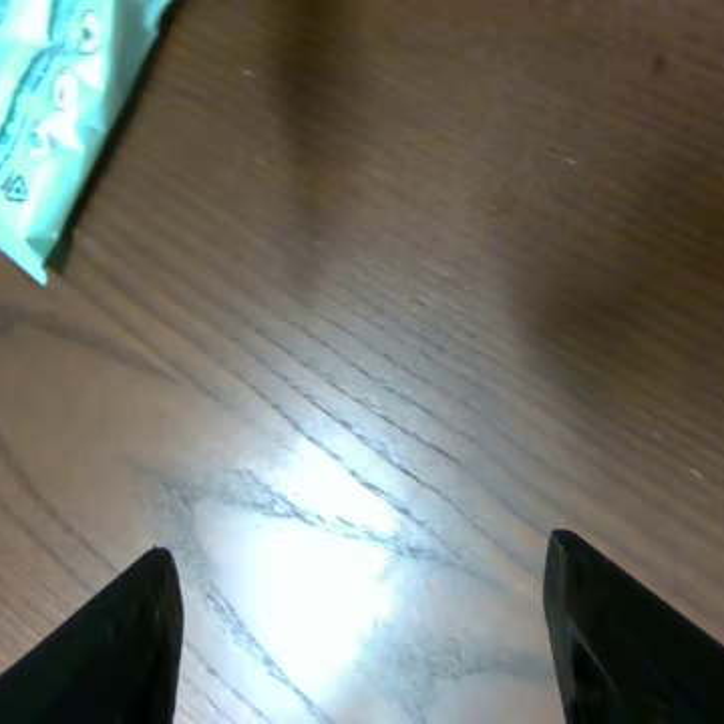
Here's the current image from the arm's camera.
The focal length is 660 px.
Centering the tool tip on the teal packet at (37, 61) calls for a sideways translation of 9.7 cm left.
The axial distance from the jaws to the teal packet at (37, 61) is 14.9 cm.
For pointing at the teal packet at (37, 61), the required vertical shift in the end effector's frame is up.
